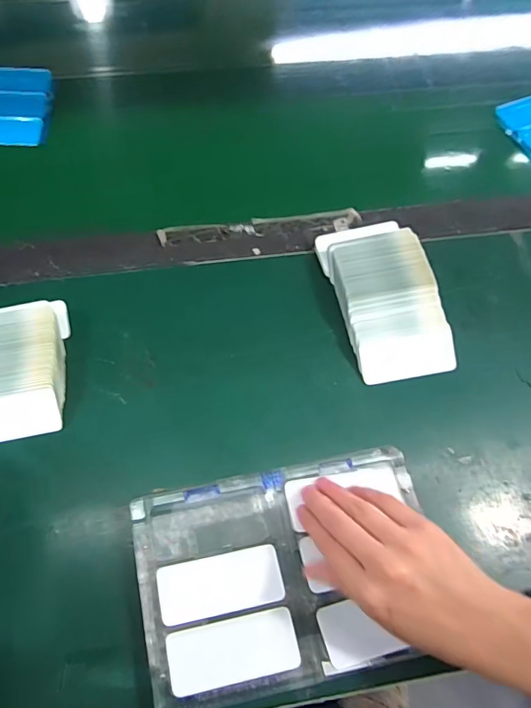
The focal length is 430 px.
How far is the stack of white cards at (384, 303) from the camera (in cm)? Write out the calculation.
Edges: (361, 227), (417, 378)
Physical size: about 14.3 cm
Size in the image = sqrt((417 - 361)^2 + (378 - 227)^2) = 161 px
Distance = focal length * physical size / size in the image = 430 * 14.3 / 161 = 38.2 cm
